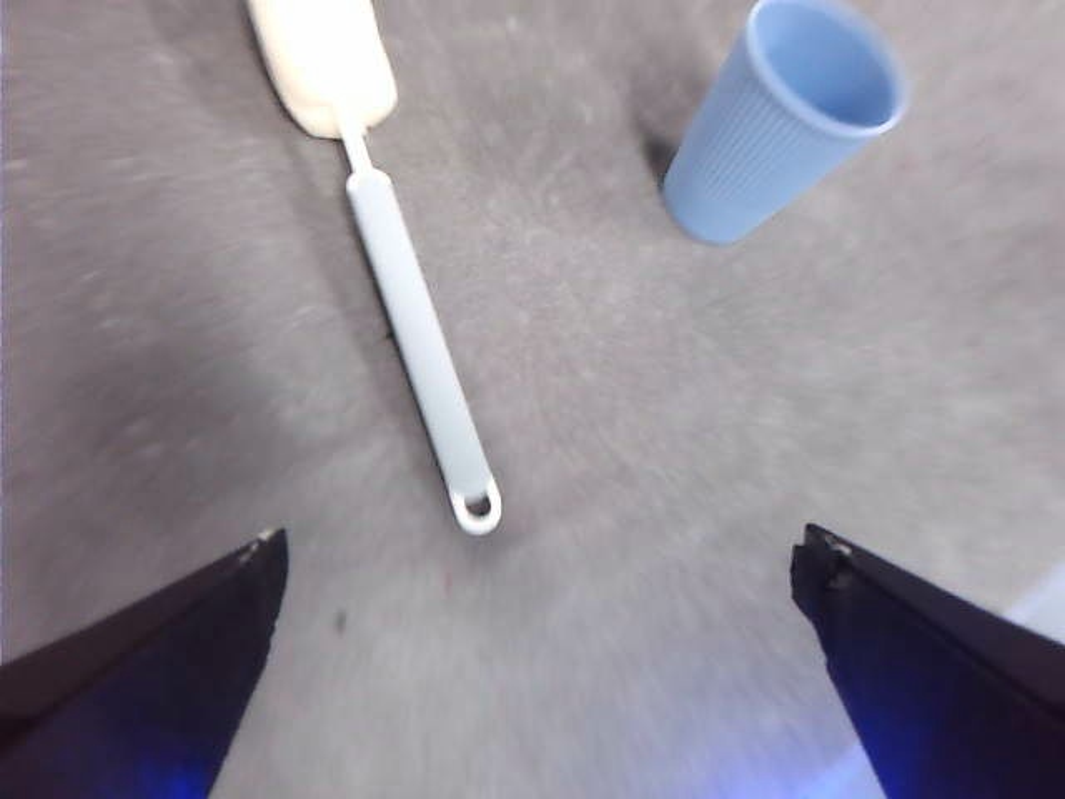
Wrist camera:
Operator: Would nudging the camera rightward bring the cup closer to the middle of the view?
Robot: yes
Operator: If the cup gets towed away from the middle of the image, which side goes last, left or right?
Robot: left
